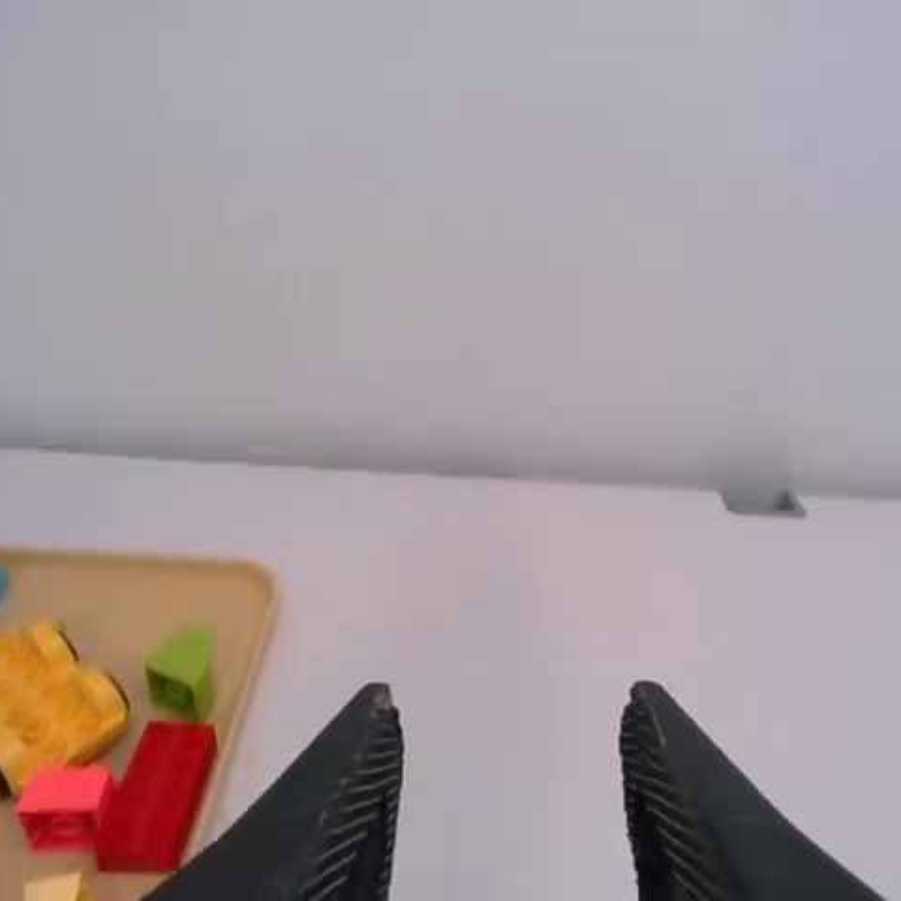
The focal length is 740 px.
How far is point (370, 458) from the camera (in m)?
0.62
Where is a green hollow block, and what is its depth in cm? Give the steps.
Pixel: (177, 667)
Opposite edges: (147, 673), (211, 673)
Size in pixels = 211 - 147 = 64 px
Actual size ≈ 3.3 cm
Distance = focal length · actual size / size in pixels = 740 · 3.3 / 64 = 38.2 cm
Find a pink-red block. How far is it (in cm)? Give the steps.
Pixel: (64, 798)
Opposite edges: (65, 766), (65, 849)
Size in pixels = 849 - 766 = 83 px
Actual size ≈ 3.7 cm
Distance = focal length · actual size / size in pixels = 740 · 3.7 / 83 = 33.0 cm
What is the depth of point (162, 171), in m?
0.49
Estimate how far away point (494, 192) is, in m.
0.51
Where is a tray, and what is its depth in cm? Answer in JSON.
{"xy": [119, 601], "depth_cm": 44.5}
